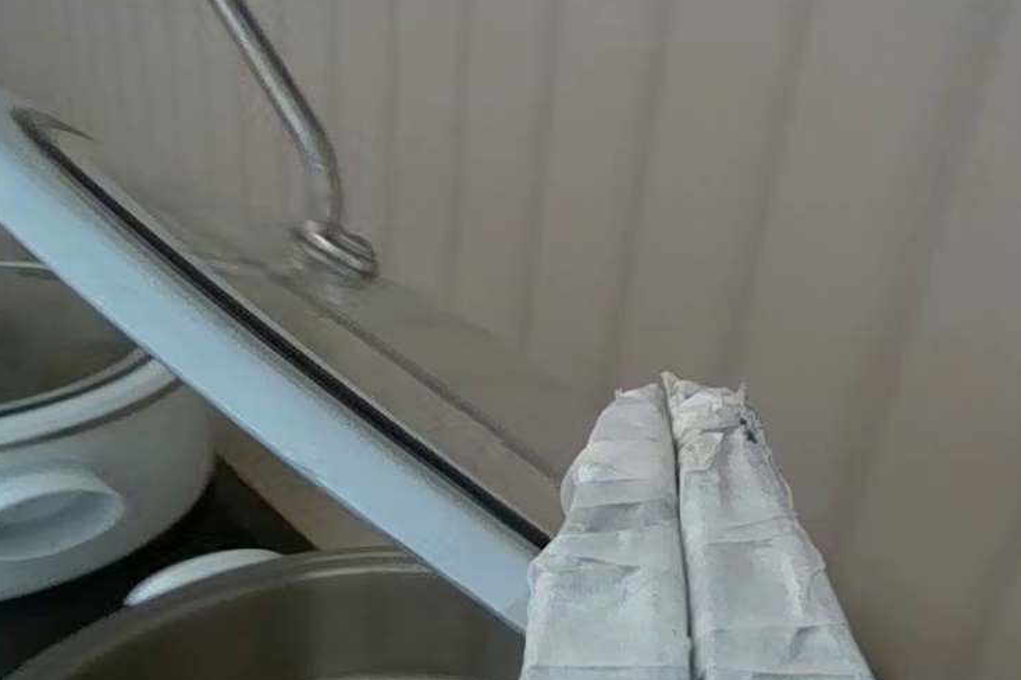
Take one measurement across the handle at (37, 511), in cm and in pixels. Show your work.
Physical size ≈ 5.1 cm
Endpoints: (30, 472), (47, 557)
Size in the image = √((47 − 30)² + (557 − 472)²) = 87 px
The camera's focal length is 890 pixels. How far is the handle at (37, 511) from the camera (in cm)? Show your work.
Distance = focal length × physical size ÷ size in the image = 890 × 5.1 ÷ 87 = 52.2 cm
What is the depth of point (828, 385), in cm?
38.3
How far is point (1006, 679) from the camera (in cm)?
35.1
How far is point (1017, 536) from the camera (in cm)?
33.4
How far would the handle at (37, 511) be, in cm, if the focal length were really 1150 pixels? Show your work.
Distance = focal length × physical size ÷ size in the image = 1150 × 5.1 ÷ 87 = 67.4 cm
